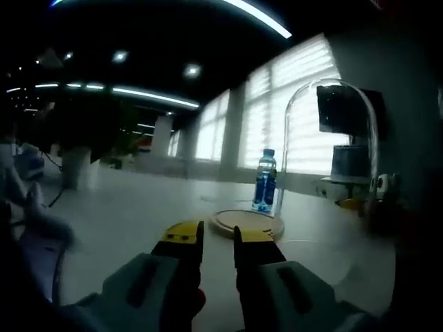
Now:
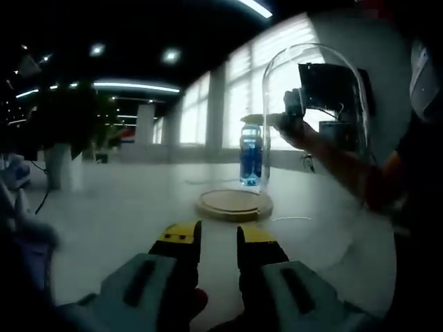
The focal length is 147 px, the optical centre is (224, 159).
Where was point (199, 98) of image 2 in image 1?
[218, 115]
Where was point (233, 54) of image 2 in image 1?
[253, 74]
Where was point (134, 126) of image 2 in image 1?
[151, 136]
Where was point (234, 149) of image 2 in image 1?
[249, 169]
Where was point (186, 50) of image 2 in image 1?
[207, 67]
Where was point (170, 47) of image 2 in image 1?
[192, 63]
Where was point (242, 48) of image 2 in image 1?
[262, 68]
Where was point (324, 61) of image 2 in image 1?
[340, 83]
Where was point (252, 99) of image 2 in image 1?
[269, 120]
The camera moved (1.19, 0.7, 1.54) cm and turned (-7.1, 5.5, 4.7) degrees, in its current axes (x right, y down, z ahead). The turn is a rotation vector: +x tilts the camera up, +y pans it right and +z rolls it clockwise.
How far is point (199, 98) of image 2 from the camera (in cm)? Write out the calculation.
In image 1: (218, 115)
Lens distortion: too large to triangulate
Depth by eye ≈ 359.2 cm
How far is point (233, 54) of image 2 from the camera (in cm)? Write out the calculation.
In image 1: (253, 74)
Lens distortion: too large to triangulate
Depth by eye ≈ 239.7 cm
